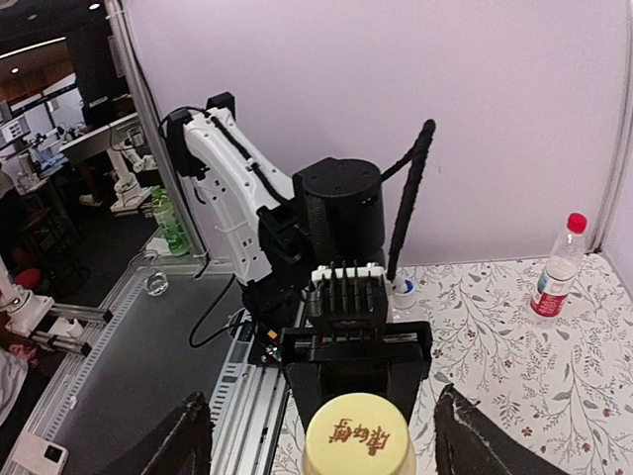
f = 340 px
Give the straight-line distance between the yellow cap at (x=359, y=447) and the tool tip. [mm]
About 19 mm.
